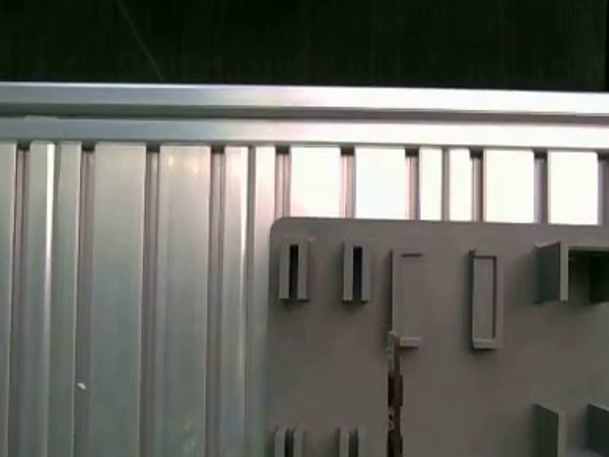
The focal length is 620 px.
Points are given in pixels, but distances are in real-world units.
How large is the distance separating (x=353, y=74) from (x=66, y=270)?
3.064ft

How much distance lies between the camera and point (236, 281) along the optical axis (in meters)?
0.379

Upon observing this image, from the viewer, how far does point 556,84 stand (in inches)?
47.30

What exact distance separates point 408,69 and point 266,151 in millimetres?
900

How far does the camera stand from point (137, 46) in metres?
1.266

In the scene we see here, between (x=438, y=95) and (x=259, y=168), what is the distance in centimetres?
11.8

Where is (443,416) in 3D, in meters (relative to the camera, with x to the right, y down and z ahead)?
(0.082, 0.111, 0.355)

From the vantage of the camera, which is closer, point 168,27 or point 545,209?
point 545,209

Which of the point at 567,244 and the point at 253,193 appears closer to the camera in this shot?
the point at 567,244

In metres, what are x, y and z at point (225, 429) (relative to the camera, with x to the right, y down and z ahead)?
(-0.047, 0.120, 0.368)

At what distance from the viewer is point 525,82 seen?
1205 millimetres

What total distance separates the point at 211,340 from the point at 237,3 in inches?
40.18

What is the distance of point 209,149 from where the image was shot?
0.391m

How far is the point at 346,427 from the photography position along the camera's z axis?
13.99 inches

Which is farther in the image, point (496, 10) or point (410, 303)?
point (496, 10)

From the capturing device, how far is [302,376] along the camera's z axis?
36.3cm

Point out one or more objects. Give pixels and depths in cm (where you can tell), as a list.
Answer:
- grey fixture plate (481, 394): 35.5 cm
- slatted metal tabletop (137, 379): 37.4 cm
- memory stick (394, 426)

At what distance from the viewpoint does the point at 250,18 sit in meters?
1.257
